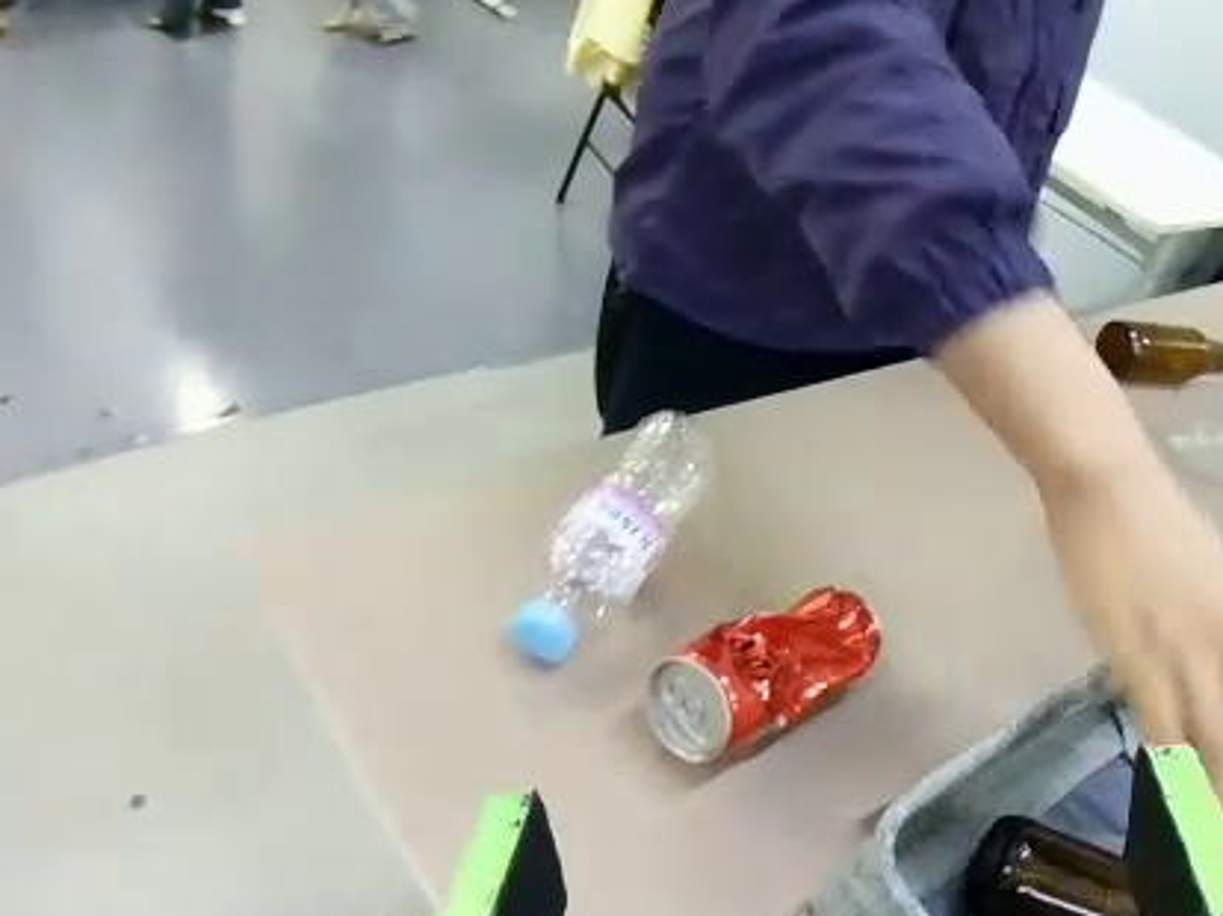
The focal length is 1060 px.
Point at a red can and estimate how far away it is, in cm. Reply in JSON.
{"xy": [760, 672], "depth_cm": 50.7}
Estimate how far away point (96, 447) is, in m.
1.801
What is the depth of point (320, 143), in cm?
288.2
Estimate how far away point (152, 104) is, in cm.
285.9
